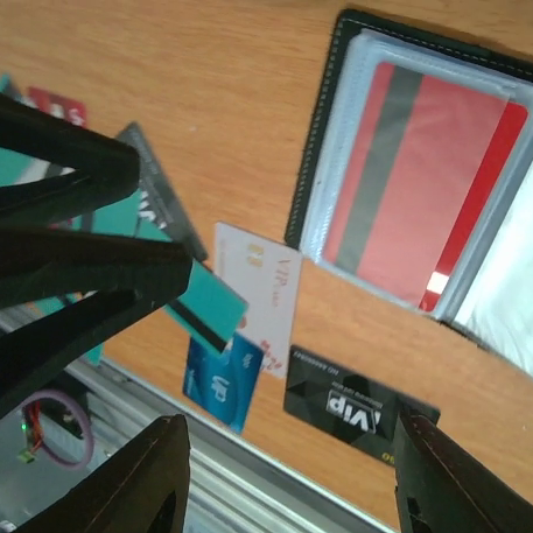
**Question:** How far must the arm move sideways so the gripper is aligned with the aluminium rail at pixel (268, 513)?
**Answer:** left by 0.6 inches

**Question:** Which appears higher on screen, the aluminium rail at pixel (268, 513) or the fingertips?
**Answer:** the fingertips

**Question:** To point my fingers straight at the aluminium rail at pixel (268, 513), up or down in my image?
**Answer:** down

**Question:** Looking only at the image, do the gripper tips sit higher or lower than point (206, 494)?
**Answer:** higher

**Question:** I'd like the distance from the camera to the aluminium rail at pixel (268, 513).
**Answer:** around 13.2 inches

